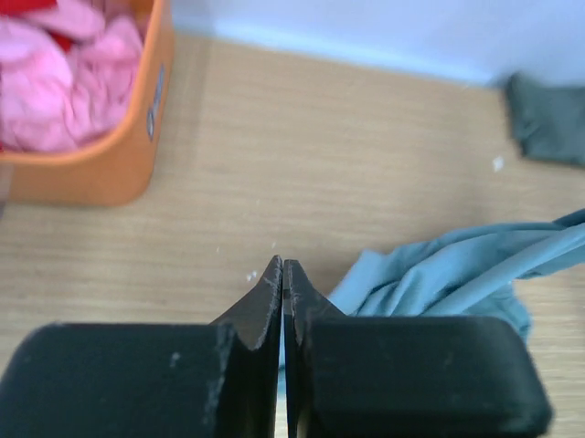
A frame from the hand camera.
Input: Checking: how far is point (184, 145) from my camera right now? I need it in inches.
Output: 22.0 in
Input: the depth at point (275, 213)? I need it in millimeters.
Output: 552 mm
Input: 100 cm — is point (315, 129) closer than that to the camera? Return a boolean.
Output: True
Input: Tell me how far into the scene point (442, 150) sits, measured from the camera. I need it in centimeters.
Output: 67.5 cm
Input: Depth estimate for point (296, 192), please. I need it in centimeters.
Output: 57.2 cm
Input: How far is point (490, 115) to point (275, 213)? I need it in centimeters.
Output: 51.9 cm
